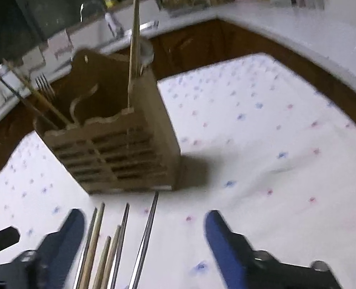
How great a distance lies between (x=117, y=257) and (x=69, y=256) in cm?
14.9

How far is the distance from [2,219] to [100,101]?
12.75 inches

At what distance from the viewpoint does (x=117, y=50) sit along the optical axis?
1.148 meters

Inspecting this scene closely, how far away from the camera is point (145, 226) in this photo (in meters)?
0.234

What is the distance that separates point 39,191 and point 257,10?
41.15 inches

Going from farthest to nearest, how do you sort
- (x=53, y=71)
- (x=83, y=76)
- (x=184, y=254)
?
(x=53, y=71)
(x=83, y=76)
(x=184, y=254)

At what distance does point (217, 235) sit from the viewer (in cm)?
9.6

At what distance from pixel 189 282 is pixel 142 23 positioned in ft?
5.652

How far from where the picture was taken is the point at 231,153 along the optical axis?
11.14 inches

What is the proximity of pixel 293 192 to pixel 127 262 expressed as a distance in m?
0.190

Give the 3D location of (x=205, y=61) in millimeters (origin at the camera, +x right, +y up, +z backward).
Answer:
(174, 488, -1227)

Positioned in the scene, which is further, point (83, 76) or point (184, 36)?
point (184, 36)

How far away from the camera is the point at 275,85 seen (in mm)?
373

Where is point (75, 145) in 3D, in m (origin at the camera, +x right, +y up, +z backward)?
(-0.119, 0.000, -0.236)

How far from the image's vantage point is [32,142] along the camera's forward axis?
1.813 ft

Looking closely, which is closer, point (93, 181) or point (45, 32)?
point (93, 181)

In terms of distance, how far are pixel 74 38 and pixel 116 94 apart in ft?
5.635

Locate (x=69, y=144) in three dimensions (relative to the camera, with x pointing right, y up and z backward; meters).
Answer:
(-0.127, 0.001, -0.237)

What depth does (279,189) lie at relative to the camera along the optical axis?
0.711 feet

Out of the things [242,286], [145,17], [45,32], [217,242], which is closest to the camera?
[242,286]

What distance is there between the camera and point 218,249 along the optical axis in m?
0.092

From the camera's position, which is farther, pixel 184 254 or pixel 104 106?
pixel 104 106

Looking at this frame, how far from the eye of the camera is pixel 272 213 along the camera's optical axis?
0.199 m
